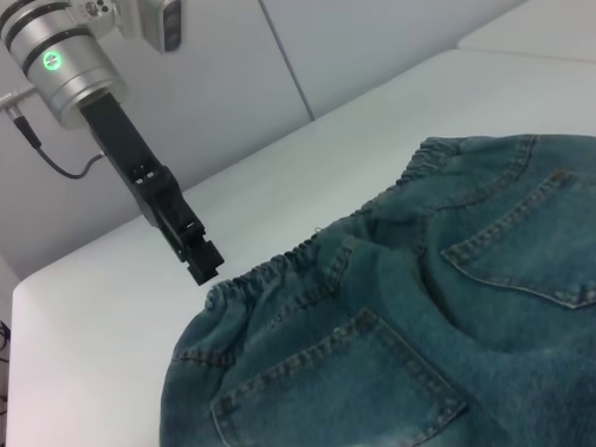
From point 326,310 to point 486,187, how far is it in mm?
152

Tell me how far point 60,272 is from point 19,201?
9.6 centimetres

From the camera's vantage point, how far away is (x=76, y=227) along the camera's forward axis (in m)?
0.85

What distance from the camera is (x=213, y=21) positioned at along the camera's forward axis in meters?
0.81

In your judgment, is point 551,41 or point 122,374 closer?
point 122,374

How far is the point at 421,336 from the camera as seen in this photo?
39.8 cm

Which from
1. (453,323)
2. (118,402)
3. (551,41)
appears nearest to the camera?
(453,323)

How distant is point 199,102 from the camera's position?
2.743 feet

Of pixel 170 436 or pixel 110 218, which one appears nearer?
pixel 170 436

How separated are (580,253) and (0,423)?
6.809ft

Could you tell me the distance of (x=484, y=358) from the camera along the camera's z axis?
1.095 ft

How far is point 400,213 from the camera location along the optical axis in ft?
1.73

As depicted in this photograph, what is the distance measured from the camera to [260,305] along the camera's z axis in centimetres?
50.7

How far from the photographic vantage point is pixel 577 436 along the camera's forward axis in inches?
11.15

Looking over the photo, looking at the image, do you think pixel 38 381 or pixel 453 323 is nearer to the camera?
pixel 453 323

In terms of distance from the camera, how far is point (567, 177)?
1.591 feet

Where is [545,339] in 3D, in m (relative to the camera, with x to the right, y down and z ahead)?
(0.128, 0.060, 0.367)

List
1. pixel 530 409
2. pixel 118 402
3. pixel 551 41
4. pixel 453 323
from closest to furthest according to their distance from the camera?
1. pixel 530 409
2. pixel 453 323
3. pixel 118 402
4. pixel 551 41

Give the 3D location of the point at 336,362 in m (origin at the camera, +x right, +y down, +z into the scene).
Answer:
(0.023, 0.083, 0.425)

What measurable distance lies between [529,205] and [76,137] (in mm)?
524

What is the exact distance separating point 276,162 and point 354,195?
0.19m

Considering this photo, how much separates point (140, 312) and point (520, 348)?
0.35 meters

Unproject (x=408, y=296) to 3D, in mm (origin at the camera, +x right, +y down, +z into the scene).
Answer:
(68, 45, 435)
